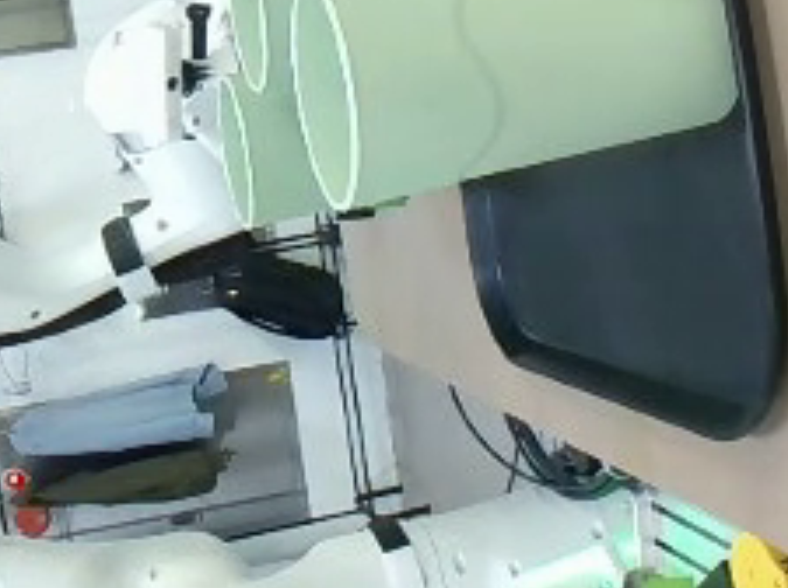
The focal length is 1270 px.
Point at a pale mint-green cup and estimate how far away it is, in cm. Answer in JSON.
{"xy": [439, 75], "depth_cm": 42.1}
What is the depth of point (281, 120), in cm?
64.4
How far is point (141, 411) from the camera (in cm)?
414.7
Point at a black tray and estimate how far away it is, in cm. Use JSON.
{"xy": [628, 260], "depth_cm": 58.3}
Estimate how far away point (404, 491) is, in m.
4.409
